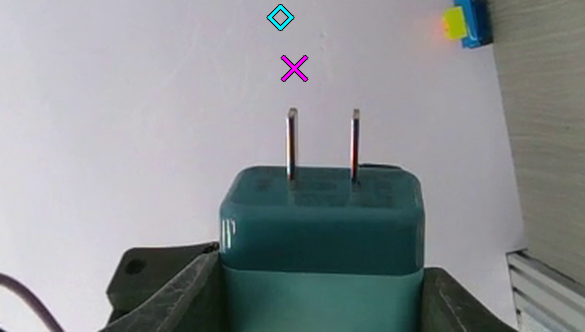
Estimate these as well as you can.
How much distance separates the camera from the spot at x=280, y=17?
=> 74.7 centimeters
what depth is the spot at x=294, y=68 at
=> 75.3 centimeters
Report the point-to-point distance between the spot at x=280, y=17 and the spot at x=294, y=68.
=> 5.7 centimeters
